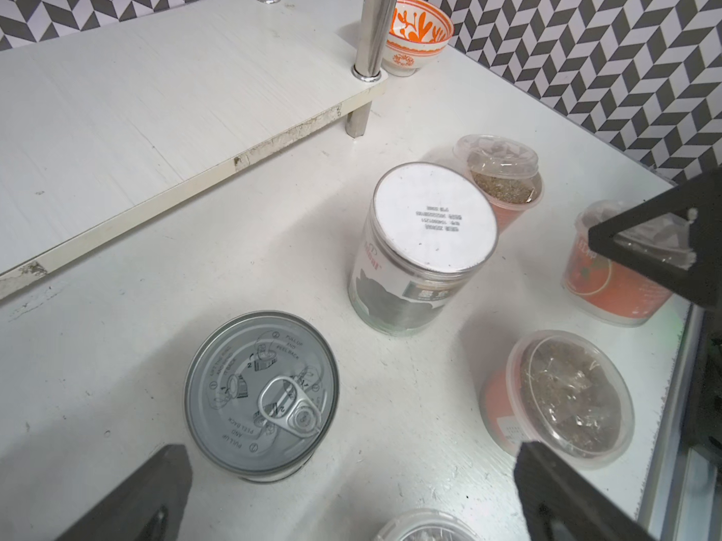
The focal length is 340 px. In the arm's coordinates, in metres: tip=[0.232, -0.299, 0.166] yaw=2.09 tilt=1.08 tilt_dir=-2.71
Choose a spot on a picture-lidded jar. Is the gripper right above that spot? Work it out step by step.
Picture-lidded jar: pixel (431, 226)
Going straight down, the gripper lands at: (300, 480)
Gap right in the image ~ 0.069 m
Gap up in the image ~ 0.122 m
Image right, in the arm's axes = (cos(yaw), sin(yaw)) = (cos(2.09), sin(2.09)) = (-0.496, 0.868)
Image up, in the arm's axes = (-sin(yaw), cos(yaw)) = (-0.868, -0.496)
Move = gap right * image right + gap up * image up = 0.069 * (-0.496, 0.868) + 0.122 * (-0.868, -0.496) = (-0.140, -0.001) m
Target = tip + move = (0.232, -0.299) + (-0.140, -0.001) = (0.092, -0.300) m
Distance to move = sqrt((-0.140)**2 + (-0.001)**2) = 0.140 m
Lined up (within 0.02 m)? 0.140 >= 0.02, so no
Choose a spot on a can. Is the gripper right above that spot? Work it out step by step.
Can: pixel (261, 385)
Going straight down, the gripper lands at: (300, 480)
Gap right in the image ~ -0.026 m
Gap up in the image ~ 0.033 m
Image right, in the arm's axes = (cos(yaw), sin(yaw)) = (cos(2.09), sin(2.09)) = (-0.496, 0.868)
Image up, in the arm's axes = (-sin(yaw), cos(yaw)) = (-0.868, -0.496)
Move = gap right * image right + gap up * image up = -0.026 * (-0.496, 0.868) + 0.033 * (-0.868, -0.496) = (-0.016, -0.039) m
Target = tip + move = (0.232, -0.299) + (-0.016, -0.039) = (0.216, -0.338) m
Distance to move = sqrt((-0.016)**2 + (-0.039)**2) = 0.042 m
Lined up (within 0.02 m)? 0.042 >= 0.02, so no
